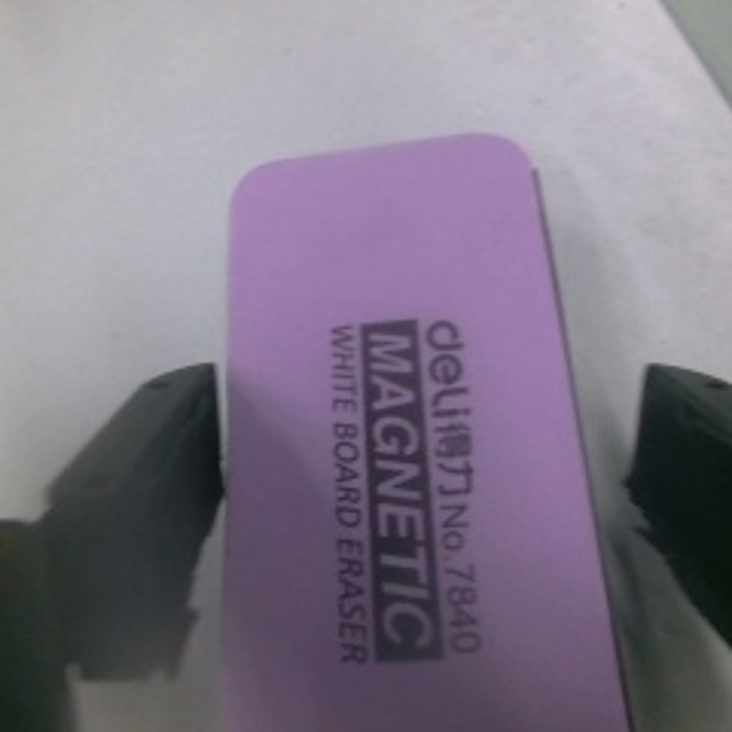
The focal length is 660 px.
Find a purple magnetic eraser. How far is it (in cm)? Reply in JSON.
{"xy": [419, 617], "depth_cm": 8.3}
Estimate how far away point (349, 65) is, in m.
0.154
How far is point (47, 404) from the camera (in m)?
0.134
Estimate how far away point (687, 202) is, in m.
0.130
